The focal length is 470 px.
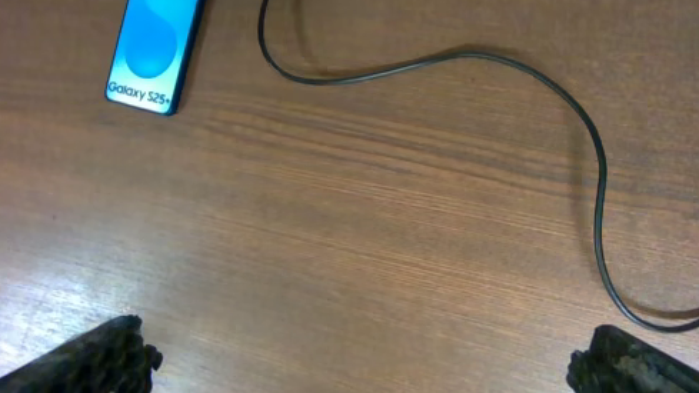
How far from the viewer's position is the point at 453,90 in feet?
1.12

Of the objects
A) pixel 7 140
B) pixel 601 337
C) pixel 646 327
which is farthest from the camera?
pixel 7 140

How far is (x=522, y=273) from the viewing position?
12.87 inches

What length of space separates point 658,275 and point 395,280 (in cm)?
17.9

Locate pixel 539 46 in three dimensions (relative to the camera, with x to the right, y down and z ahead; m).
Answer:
(0.137, -0.108, 0.323)

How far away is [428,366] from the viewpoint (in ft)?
1.14

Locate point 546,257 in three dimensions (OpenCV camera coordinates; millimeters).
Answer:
(139, 43, 322)

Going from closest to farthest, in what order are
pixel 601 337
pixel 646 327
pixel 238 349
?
1. pixel 601 337
2. pixel 646 327
3. pixel 238 349

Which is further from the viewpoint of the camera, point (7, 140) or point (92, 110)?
point (7, 140)

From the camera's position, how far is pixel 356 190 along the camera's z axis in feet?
1.19

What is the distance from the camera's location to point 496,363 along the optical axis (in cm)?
33.2

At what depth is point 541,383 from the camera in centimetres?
32.4

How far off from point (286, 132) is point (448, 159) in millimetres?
132

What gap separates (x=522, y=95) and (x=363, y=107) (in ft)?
0.39

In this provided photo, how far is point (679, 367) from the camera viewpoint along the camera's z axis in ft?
0.23

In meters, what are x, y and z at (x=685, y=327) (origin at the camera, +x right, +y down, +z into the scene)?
(0.221, 0.086, 0.297)

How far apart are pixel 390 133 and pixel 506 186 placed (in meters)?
0.09

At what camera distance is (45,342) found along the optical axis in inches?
17.69

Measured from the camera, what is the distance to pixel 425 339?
0.35 meters

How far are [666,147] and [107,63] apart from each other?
46.6cm

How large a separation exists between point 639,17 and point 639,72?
0.125 ft

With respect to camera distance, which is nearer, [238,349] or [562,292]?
[562,292]

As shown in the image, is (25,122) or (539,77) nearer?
(539,77)
